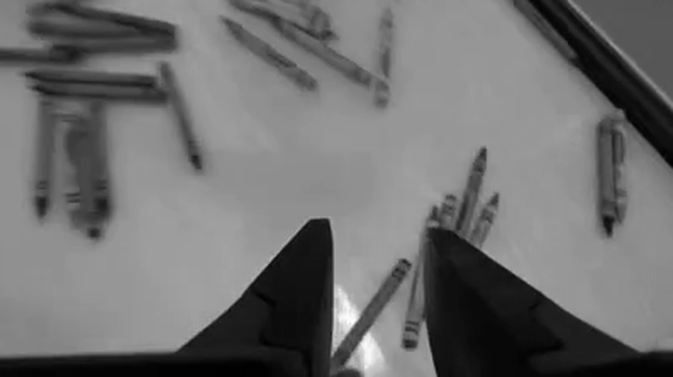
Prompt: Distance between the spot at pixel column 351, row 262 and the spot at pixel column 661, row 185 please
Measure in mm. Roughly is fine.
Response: 226 mm.

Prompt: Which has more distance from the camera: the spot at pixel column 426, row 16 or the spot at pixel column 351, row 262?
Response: The spot at pixel column 426, row 16.

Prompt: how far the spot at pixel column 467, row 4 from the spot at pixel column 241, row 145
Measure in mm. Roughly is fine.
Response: 226 mm.

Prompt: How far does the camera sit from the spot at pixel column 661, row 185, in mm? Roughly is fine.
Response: 384 mm.

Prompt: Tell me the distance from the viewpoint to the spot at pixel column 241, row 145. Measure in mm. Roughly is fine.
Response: 377 mm.

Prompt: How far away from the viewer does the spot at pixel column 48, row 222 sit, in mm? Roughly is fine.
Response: 342 mm.

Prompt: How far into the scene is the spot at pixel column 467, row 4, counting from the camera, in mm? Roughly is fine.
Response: 450 mm.

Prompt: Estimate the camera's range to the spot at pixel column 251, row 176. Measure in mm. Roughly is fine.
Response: 368 mm.

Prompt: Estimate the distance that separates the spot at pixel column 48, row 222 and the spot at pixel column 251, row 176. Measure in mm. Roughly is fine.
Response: 130 mm.

